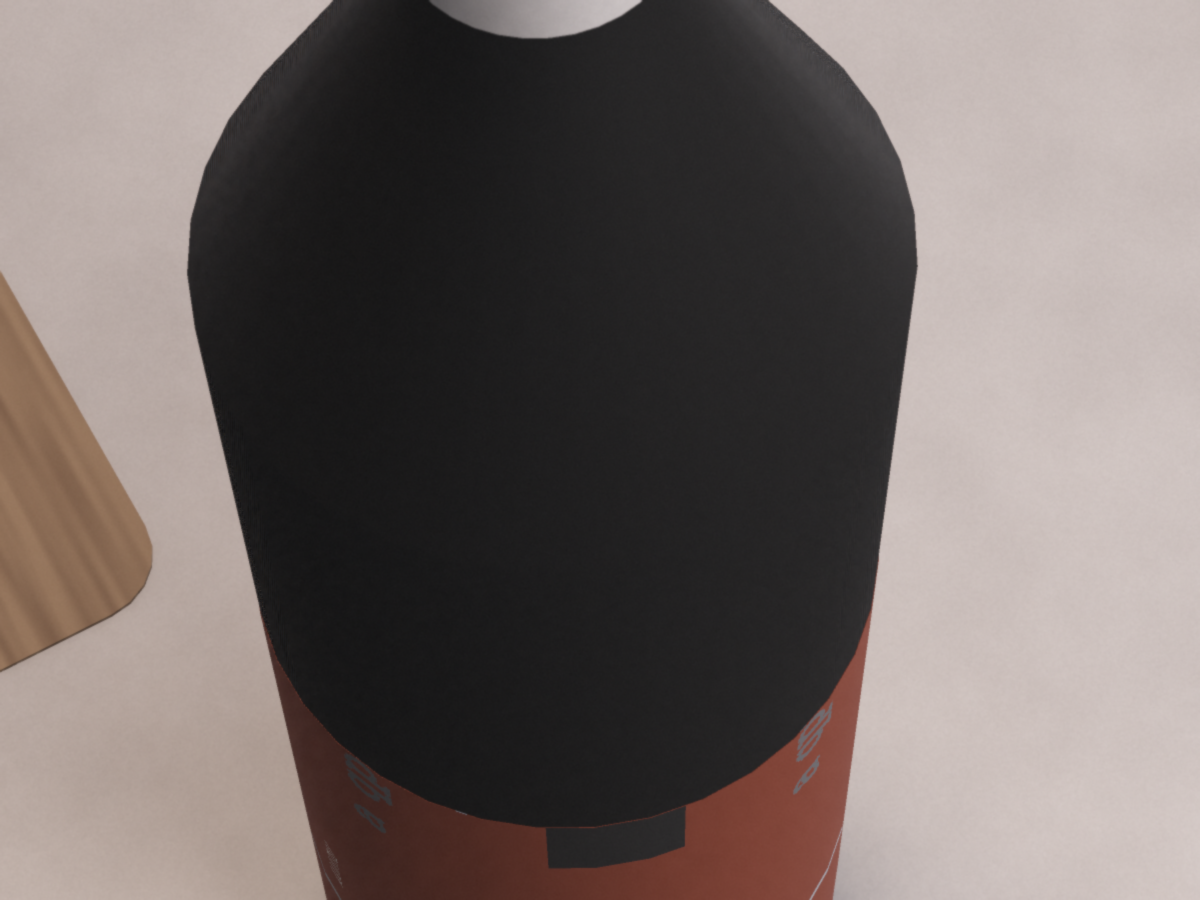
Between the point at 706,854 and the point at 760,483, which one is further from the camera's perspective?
the point at 706,854

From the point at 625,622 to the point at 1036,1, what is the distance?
0.342 meters

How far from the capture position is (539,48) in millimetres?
341

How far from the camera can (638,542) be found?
37.9 centimetres

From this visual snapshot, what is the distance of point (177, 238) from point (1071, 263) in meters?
0.181

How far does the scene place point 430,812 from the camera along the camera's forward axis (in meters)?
0.453

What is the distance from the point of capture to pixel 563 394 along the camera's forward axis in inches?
14.46

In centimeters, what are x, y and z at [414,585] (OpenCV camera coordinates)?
(-2.2, 1.6, 39.1)

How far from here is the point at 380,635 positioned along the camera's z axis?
0.409m

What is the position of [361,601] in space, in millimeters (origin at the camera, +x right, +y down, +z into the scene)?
(-29, 18, 403)

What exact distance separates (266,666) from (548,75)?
304mm

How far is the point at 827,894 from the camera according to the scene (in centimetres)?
54.6

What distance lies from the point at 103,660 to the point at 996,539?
0.566ft

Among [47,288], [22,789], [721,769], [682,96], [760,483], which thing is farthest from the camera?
[47,288]

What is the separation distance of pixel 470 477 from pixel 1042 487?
0.291m

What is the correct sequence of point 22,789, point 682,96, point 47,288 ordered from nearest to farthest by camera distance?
point 682,96 → point 22,789 → point 47,288

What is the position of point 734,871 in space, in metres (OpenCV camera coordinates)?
(0.019, 0.061, 0.481)

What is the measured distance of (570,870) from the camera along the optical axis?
0.462 m

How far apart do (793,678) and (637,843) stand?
0.037 m

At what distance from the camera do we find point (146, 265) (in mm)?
675

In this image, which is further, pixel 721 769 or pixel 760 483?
pixel 721 769

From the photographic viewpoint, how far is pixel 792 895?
51.3 centimetres

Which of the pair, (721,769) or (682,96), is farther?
(721,769)
